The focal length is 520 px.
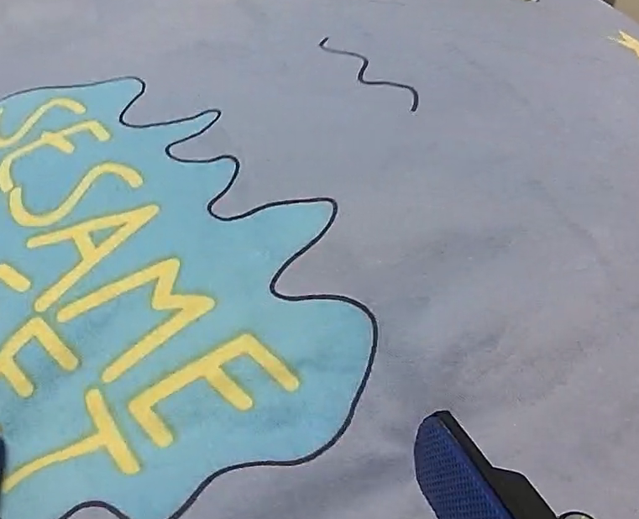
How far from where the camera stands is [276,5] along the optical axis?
23.9 centimetres

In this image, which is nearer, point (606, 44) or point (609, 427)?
point (609, 427)

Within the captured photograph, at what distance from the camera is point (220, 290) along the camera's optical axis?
0.118m

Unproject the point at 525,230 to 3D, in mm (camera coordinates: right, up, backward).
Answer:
(61, 9, -144)

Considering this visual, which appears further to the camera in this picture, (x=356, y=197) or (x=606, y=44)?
(x=606, y=44)

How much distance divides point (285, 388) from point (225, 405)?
0.013 metres

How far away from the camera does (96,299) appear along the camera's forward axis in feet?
0.367

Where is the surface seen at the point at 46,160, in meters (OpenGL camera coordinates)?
(-0.083, 0.032, -0.141)

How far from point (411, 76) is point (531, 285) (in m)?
0.101

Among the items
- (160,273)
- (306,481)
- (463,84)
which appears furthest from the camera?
(463,84)

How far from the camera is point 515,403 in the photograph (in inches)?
4.25

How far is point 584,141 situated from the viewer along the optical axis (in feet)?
0.596

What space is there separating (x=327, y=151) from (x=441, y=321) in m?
0.064

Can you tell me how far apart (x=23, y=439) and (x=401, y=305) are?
89mm

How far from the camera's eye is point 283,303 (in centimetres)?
11.8

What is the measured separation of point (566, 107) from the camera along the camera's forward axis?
19.7 cm

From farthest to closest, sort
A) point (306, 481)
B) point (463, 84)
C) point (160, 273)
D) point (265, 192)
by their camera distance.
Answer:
point (463, 84)
point (265, 192)
point (160, 273)
point (306, 481)

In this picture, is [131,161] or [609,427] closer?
[609,427]

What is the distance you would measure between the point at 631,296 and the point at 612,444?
0.050 metres

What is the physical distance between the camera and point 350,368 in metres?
0.110

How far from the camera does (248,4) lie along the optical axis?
0.240m

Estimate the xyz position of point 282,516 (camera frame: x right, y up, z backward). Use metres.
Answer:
(-0.005, -0.047, -0.087)

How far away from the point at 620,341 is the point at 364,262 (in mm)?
75
